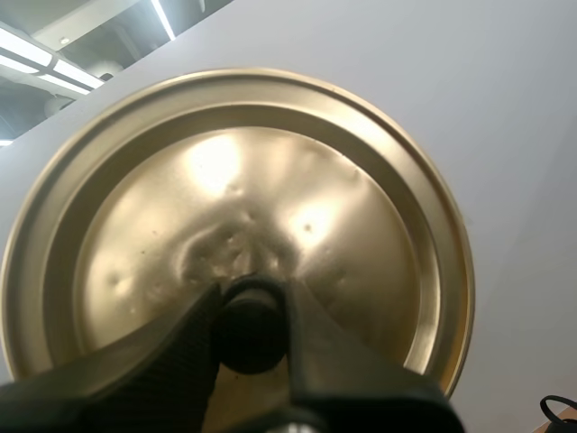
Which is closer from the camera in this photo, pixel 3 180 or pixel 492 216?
pixel 3 180

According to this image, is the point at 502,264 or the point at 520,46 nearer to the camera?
the point at 520,46

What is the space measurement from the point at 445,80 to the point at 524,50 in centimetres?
11.7

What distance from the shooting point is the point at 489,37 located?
1.436 ft

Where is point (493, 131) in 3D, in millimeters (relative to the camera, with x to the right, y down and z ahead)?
(264, -112, 462)

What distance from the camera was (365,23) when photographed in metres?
0.408

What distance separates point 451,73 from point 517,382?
49.2 cm

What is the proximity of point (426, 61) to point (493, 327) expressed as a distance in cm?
39.8

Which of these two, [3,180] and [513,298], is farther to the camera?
[513,298]

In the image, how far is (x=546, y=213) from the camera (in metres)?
0.504

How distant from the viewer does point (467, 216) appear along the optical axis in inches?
18.90

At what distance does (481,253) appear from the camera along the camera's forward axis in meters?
0.498

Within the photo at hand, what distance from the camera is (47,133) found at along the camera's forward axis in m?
0.376

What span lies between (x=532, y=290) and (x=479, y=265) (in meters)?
0.108

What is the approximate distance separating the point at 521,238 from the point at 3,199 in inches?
25.95

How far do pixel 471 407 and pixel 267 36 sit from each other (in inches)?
24.33

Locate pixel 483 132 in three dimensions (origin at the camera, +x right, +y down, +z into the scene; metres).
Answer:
(0.249, -0.110, 0.460)

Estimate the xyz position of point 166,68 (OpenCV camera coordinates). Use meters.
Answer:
(-0.140, -0.161, 0.380)

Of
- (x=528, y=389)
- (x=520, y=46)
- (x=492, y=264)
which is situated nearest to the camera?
(x=520, y=46)

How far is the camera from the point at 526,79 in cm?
45.8

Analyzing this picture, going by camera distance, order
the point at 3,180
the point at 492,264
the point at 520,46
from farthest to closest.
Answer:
the point at 492,264 > the point at 520,46 > the point at 3,180

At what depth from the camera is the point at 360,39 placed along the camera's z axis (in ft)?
1.344

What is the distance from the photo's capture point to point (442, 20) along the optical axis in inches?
16.68
